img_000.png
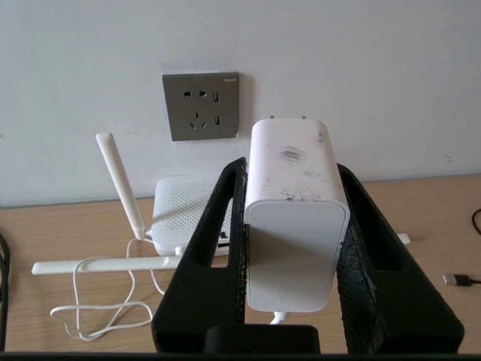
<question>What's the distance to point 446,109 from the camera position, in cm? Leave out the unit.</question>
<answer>43.3</answer>
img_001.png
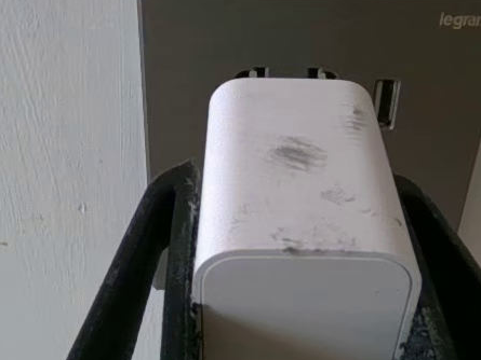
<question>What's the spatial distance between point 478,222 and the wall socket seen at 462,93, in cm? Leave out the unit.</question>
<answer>4.5</answer>
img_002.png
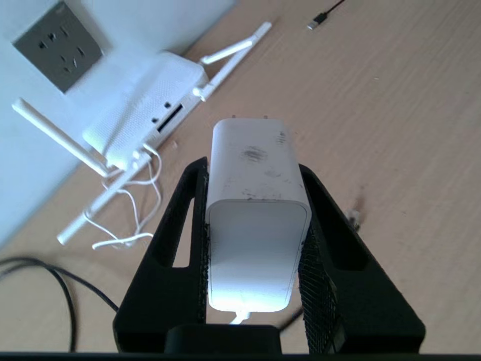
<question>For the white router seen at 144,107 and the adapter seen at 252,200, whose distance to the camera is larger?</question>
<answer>white router</answer>
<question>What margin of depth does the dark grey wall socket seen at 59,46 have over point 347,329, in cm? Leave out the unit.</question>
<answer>35.0</answer>
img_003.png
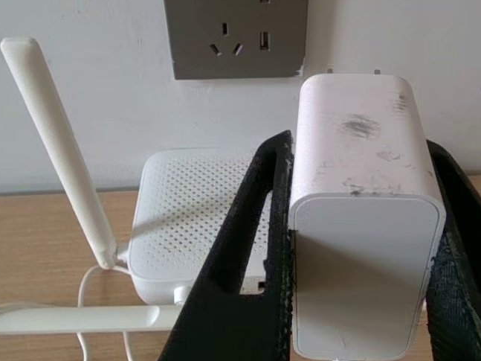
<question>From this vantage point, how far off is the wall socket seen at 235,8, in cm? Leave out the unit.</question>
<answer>28.9</answer>
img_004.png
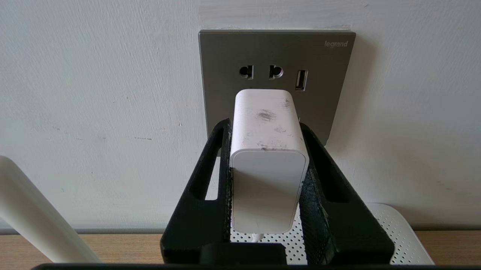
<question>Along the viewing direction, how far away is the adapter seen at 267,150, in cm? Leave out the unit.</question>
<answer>8.9</answer>
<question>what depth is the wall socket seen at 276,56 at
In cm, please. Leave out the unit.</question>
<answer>13.7</answer>
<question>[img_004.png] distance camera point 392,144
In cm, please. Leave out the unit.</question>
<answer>18.1</answer>
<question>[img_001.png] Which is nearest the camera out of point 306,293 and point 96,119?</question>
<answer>point 306,293</answer>
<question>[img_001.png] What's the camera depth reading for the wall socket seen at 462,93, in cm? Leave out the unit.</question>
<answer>17.3</answer>
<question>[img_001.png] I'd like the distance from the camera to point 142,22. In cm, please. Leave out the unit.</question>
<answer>16.1</answer>
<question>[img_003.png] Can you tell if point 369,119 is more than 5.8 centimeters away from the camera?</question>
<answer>Yep</answer>
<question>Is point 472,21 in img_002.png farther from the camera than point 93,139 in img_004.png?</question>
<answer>Yep</answer>
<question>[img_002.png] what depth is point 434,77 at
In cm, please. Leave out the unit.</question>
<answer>38.6</answer>
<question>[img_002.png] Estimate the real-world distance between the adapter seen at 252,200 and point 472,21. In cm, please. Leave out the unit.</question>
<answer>46.6</answer>
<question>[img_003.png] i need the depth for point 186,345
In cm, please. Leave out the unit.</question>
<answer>7.3</answer>
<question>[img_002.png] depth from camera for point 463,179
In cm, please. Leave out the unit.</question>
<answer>33.0</answer>
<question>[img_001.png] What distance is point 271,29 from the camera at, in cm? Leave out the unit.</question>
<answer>16.3</answer>
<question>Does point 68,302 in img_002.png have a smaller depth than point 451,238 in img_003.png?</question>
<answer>Nope</answer>
